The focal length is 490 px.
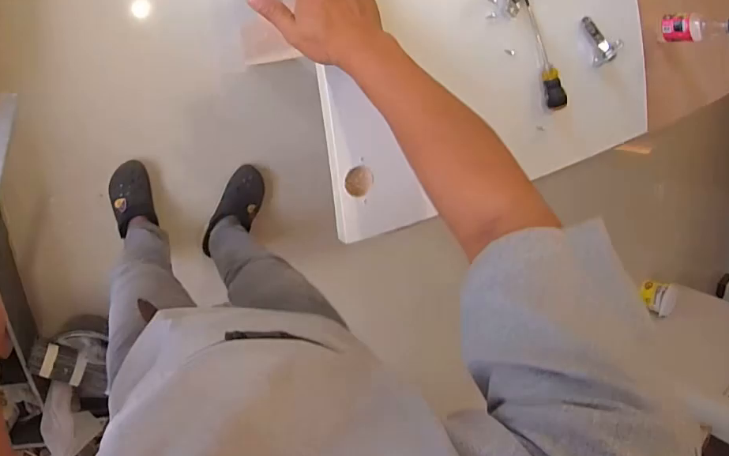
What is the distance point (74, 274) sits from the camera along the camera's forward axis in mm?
1083

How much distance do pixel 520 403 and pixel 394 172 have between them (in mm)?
337

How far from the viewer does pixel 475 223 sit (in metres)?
0.371

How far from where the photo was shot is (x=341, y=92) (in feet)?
1.646

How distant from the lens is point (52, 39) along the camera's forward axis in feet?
3.158

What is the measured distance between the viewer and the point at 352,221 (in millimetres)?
553

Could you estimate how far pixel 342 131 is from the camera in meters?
0.519

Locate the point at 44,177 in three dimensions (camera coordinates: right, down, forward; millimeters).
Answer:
(-812, -105, 1049)

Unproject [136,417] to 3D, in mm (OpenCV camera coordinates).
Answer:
(-155, 145, 309)

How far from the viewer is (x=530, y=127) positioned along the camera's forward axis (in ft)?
2.141

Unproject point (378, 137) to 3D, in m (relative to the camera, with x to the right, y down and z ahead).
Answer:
(0.016, -0.098, 0.533)

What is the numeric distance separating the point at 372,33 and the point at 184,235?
96.5 centimetres

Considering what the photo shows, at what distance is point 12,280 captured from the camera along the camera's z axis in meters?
0.936

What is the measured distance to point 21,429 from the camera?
3.443ft
